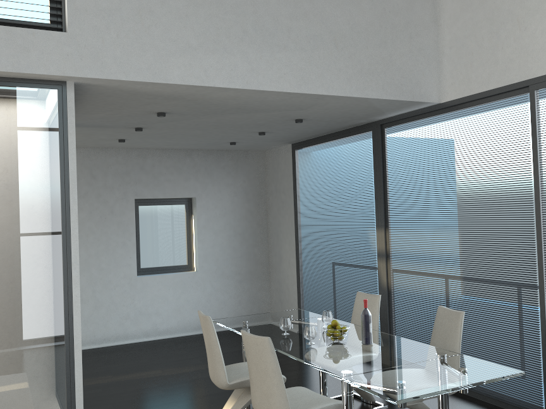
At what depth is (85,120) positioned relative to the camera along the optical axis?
5.50 m

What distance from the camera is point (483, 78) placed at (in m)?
4.83

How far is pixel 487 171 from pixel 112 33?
3.26m

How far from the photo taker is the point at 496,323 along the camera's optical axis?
4.77m

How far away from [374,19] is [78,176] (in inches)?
179

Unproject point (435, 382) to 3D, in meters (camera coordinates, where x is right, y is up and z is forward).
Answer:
(0.91, -0.99, 3.13)

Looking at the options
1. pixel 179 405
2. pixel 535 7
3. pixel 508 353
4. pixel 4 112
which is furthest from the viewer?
pixel 179 405

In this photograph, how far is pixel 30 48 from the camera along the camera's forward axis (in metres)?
3.71

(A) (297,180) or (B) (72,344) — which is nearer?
(B) (72,344)

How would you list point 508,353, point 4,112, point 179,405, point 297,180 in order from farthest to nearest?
1. point 297,180
2. point 179,405
3. point 508,353
4. point 4,112

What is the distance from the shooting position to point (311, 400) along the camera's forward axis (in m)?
3.69

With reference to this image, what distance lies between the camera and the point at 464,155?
16.7 ft

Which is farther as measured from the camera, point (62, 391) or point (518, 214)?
point (518, 214)

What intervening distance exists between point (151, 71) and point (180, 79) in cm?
22

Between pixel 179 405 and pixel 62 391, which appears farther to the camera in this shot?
pixel 179 405

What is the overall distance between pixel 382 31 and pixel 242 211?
4207 millimetres

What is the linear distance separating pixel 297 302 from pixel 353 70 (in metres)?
4.02

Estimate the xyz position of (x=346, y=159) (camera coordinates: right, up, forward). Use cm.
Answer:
(89, 55, 676)

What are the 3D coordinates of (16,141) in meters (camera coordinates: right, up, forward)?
(-1.74, 0.43, 3.80)

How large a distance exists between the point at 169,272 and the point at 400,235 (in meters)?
3.76

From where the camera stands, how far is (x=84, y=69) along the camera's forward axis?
3861 mm

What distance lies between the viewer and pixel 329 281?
7.19 metres

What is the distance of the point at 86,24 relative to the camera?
3879 mm
